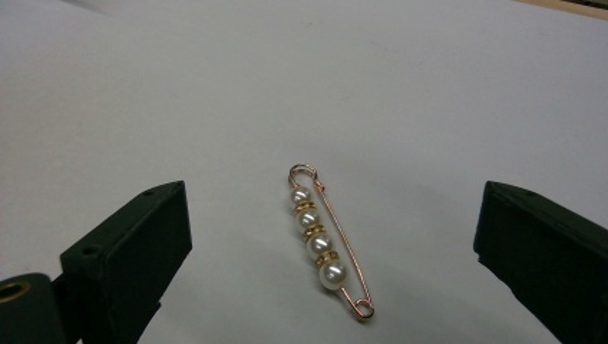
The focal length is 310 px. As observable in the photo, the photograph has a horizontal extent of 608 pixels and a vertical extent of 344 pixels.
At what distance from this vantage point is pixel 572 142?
181 mm

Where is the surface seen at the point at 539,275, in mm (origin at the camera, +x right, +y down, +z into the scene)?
(54, 24, 71)

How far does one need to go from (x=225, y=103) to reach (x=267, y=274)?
0.368ft

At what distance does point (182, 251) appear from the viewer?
0.08 meters

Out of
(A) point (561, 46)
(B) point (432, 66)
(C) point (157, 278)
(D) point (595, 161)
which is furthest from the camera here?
(A) point (561, 46)

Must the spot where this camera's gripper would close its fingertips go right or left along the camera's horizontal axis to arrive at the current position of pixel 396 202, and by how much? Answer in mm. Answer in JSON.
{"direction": "right", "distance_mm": 36}

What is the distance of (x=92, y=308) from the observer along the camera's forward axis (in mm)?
56

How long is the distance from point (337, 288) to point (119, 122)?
153mm

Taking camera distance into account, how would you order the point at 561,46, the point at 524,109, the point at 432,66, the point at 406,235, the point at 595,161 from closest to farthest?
the point at 406,235
the point at 595,161
the point at 524,109
the point at 432,66
the point at 561,46

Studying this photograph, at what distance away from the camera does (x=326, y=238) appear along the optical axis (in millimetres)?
132

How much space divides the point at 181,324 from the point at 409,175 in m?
0.12

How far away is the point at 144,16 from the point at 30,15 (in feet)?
0.30

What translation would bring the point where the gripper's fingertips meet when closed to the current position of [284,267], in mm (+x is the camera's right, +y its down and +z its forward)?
(-17, 33, 17)

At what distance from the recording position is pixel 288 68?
0.22m

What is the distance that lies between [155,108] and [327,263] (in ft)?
0.46

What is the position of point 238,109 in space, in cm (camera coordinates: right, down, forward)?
(-3.9, -3.8, 19.0)

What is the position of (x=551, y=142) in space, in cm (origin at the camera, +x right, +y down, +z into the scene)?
(14.5, -1.7, 18.1)

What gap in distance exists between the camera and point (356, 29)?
0.846 feet

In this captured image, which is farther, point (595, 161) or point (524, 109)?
point (524, 109)

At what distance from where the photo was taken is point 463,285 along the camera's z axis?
0.13 meters

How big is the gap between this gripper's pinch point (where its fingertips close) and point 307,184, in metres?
0.04

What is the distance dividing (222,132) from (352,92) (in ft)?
0.29

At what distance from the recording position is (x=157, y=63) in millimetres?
218

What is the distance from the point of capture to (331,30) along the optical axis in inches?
10.02

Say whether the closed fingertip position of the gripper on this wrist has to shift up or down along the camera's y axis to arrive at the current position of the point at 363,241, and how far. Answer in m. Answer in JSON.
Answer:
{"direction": "down", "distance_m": 0.024}

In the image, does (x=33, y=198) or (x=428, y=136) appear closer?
(x=33, y=198)

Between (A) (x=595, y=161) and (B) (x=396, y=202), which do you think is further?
(A) (x=595, y=161)
